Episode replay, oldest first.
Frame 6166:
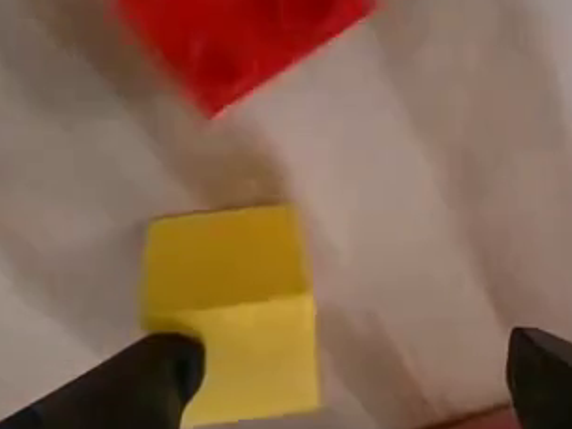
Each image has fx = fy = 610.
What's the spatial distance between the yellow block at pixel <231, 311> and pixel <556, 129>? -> 7.2 cm
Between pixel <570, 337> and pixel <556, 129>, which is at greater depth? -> pixel <570, 337>
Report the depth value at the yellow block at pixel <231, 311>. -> 10.2 cm
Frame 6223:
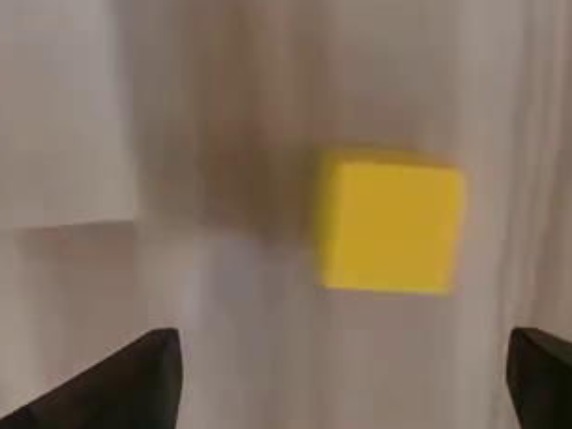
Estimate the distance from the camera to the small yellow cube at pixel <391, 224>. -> 13.7 cm
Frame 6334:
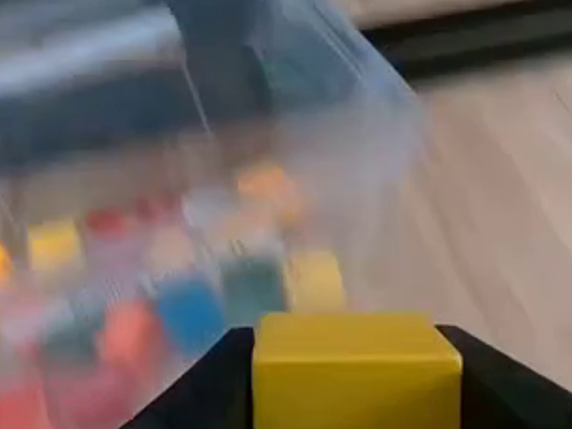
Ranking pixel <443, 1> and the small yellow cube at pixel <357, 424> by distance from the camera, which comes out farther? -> pixel <443, 1>
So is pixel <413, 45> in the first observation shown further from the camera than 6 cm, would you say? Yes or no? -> yes
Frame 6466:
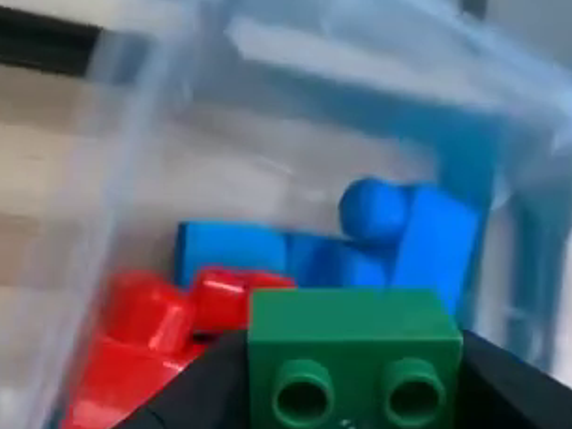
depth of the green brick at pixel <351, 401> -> 9.0 cm
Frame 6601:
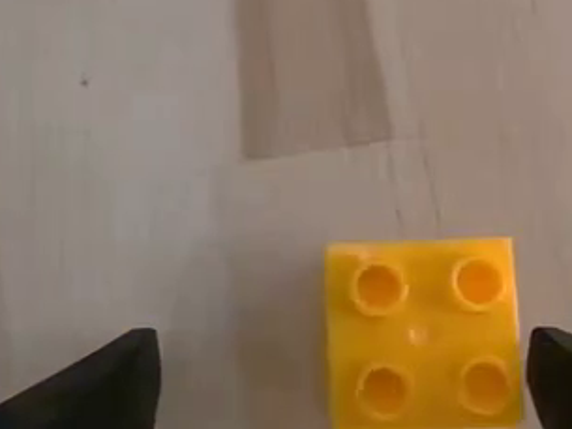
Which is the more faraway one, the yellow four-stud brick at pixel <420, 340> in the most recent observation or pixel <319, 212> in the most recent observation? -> pixel <319, 212> in the most recent observation
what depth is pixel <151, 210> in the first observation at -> 11.6 cm
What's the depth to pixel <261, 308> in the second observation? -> 17.2 cm
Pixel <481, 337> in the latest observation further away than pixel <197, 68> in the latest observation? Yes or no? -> no
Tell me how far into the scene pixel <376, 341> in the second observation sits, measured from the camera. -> 17.7 cm
